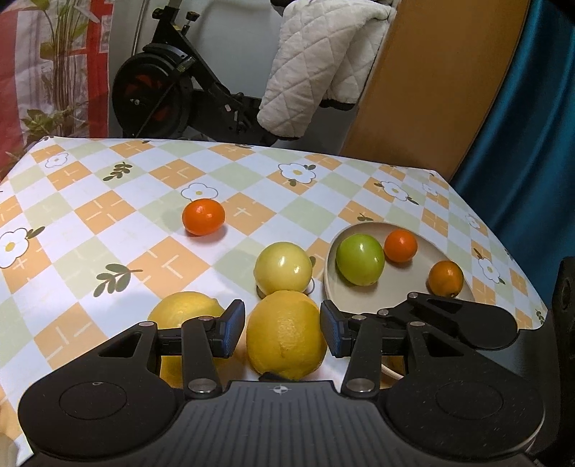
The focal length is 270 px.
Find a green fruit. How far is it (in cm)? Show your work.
Position in the image: (360, 259)
Edges: (356, 285), (364, 234)
Apparent span = √((364 - 356)² + (285 - 234)²) = 52 px
Real span ≈ 4.7 cm
Distance from the camera = focal length · real span / apparent span = 270 · 4.7 / 52 = 24.4 cm
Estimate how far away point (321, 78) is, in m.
0.635
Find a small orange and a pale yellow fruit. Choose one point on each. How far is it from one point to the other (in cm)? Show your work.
Small orange: pixel (203, 216), depth ≈ 23.6 cm
Pale yellow fruit: pixel (283, 268), depth ≈ 20.0 cm
Gap in the image plane ≈ 8.3 cm
Depth gap = 23.6 - 20.0 = 3.6 cm
Total distance = √(gap in the image plane² + depth gap²) = √(8.3² + 3.6²) = 9.0 cm
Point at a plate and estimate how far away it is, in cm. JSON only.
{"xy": [329, 276], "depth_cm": 22.8}
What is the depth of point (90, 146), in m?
0.318
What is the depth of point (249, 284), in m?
0.229
